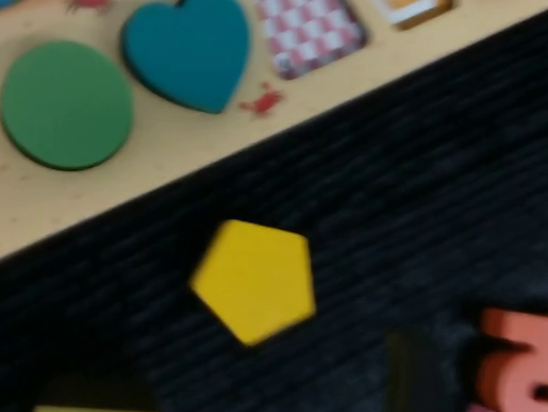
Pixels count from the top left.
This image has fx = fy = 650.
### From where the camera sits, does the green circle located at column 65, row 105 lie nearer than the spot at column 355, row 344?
yes

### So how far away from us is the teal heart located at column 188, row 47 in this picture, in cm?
18.6cm.

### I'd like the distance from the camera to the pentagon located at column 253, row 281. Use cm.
18.5cm.

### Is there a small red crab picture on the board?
Yes, a small red crab is pictured on the board.

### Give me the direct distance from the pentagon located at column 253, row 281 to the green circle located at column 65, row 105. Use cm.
7.0cm or so.

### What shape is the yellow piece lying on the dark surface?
The yellow piece is a pentagon.

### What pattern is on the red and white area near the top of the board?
It has a checkered pattern.

